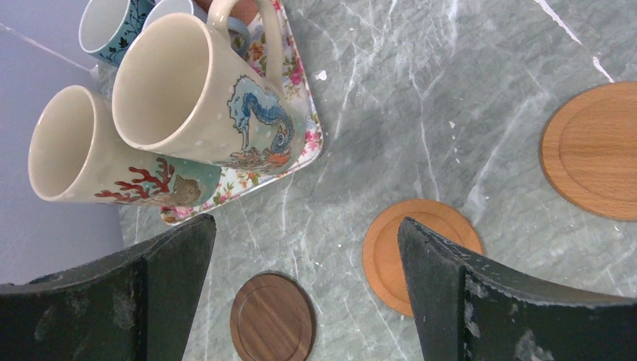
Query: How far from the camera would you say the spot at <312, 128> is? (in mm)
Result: 314 mm
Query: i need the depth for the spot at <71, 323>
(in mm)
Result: 65 mm
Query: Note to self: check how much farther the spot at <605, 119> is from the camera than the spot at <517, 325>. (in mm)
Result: 152 mm
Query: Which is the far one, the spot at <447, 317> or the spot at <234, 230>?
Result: the spot at <234, 230>
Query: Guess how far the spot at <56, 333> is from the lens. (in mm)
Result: 61 mm
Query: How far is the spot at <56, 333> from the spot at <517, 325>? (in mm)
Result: 87 mm
